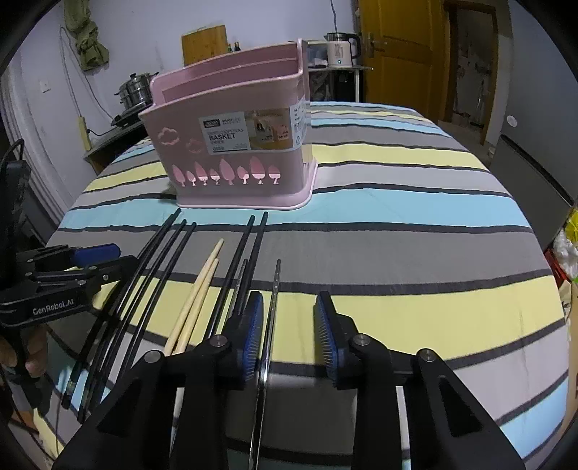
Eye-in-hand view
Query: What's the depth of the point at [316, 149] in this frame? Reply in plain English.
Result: Looks like 25.6 cm.
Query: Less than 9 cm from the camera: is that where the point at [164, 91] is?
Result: No.
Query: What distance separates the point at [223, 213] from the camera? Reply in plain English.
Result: The depth is 19.6 cm.
